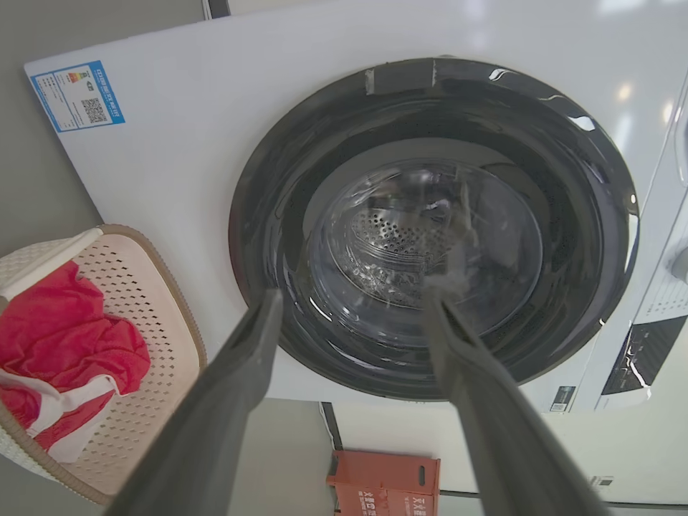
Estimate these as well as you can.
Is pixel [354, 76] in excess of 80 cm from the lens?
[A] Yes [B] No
B
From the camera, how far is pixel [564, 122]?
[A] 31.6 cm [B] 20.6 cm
A
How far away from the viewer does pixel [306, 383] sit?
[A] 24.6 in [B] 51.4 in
A
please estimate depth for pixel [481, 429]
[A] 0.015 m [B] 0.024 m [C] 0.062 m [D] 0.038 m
C
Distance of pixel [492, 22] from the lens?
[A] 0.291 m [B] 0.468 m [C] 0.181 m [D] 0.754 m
A
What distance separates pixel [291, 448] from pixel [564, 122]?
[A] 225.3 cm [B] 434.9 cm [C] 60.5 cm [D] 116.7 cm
D
